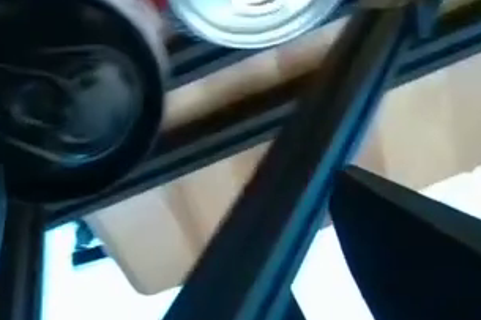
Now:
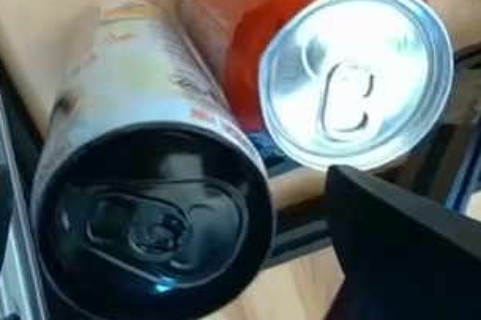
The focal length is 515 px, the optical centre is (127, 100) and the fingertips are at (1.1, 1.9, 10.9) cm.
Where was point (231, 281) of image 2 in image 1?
[127, 152]
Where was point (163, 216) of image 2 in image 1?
[48, 88]
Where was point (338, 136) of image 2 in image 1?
[247, 10]
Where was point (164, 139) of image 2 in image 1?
[43, 3]
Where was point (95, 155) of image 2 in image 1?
out of view
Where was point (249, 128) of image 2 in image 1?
[160, 6]
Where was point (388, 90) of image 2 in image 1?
out of view
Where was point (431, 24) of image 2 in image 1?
out of view
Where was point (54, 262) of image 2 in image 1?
out of view
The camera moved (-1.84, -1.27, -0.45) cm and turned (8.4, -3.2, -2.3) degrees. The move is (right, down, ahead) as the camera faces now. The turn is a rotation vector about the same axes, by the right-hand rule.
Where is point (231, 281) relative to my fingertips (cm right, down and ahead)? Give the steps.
In image 1: (127, 152)
Lens distortion: small
With the camera's turn undone = (127, 152) rotated by (-8.4, 3.2, 2.3) degrees = (153, 231)
Parallax in x = 153 − 231 = -78 px
Pixels from centre = 153 − 127 = 26 px
Depth = (focal length × move right − pixels from centre × move ahead) ÷ parallax = (515 × (-1.84) − 26 × (-0.45)) ÷ (-78) = (-947.6 − (-11.7)) ÷ (-78) = -935.9 ÷ (-78) = 12.0 cm
Right of the camera = (x − centre x) × depth ÷ focal length = (231 − 127) × 12.0 ÷ 515 = 2.4 cm
Down from the camera = (y − centre y) × depth ÷ focal length = (281 − 100) × 12.0 ÷ 515 = 4.2 cm
From the fingertips = (right, down, depth) − fingertips = (2.4, 4.2, 12.0) − (1.1, 1.9, 10.9) = (1.3, 2.3, 1.1) cm
Would closing now pinch that exact spot? no
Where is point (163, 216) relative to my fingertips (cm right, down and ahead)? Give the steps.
In image 1: (48, 88)
Lens distortion: small
With the camera's turn undone = (48, 88) rotated by (-8.4, 3.2, 2.3) degrees = (76, 161)
Parallax in x = 76 − 163 = -87 px
Pixels from centre = 76 − 127 = -51 px
Depth = (focal length × move right − pixels from centre × move ahead) ÷ parallax = (515 × (-1.84) − (-51) × (-0.45)) ÷ (-87) = (-947.6 − 22.95) ÷ (-87) = -970.55 ÷ (-87) = 11.2 cm
Right of the camera = (x − centre x) × depth ÷ focal length = (163 − 127) × 11.2 ÷ 515 = 0.8 cm
Down from the camera = (y − centre y) × depth ÷ focal length = (216 − 100) × 11.2 ÷ 515 = 2.5 cm
From the fingertips = (right, down, depth) − fingertips = (0.8, 2.5, 11.2) − (1.1, 1.9, 10.9) = (-0.3, 0.6, 0.3) cm
Would closing now pinch that exact spot? yes
